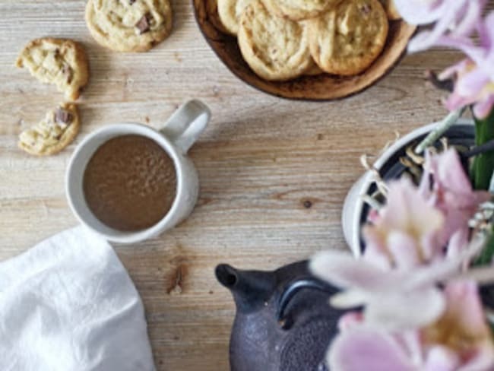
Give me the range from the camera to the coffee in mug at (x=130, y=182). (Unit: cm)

Its depth is about 86.2 cm.

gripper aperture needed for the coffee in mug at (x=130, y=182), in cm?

Something like 7.2 cm.

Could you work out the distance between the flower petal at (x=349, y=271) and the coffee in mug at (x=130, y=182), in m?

Around 0.437 m, point to point.

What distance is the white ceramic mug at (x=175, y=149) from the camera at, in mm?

That's 824 mm.

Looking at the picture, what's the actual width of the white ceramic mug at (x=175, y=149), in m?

That'd be about 0.088 m.

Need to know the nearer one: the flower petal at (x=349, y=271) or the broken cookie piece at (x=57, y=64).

The flower petal.

